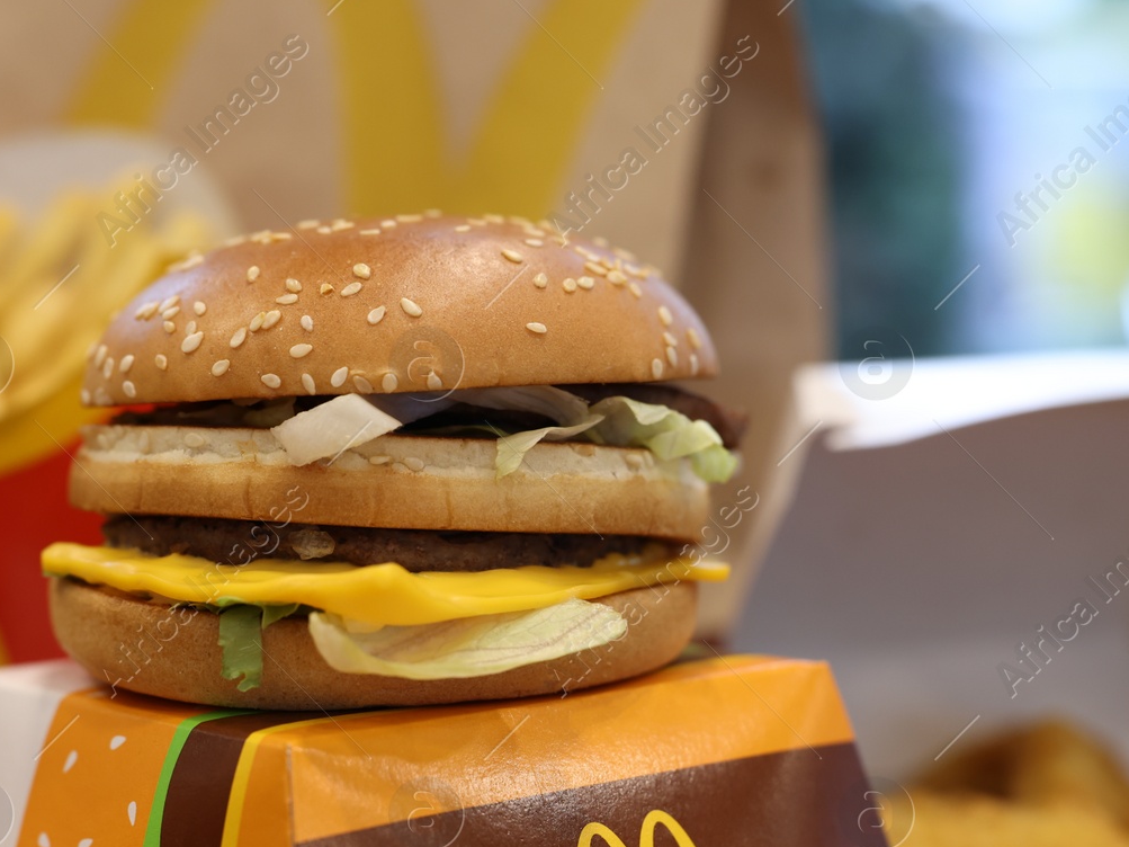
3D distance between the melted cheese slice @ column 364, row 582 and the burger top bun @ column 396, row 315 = 4.0 centimetres.
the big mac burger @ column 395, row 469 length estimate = 10.4 centimetres.
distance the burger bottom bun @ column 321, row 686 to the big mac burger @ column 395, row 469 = 3.3 centimetres.
